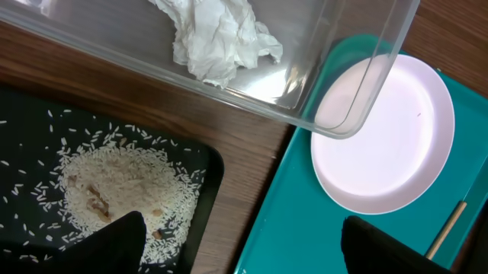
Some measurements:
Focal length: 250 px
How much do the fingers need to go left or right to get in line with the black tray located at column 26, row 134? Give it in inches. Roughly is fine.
I'd say 8 in to the left.
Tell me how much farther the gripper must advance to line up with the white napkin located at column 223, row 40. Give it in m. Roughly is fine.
About 0.15 m.
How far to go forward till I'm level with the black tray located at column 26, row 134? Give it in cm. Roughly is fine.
13 cm ahead.
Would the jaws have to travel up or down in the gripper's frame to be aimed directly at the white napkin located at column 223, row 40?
Move up.
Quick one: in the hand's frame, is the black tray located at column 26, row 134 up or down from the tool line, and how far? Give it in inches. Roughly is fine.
You'd move 1 in down.
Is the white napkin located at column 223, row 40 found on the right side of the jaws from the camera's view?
no
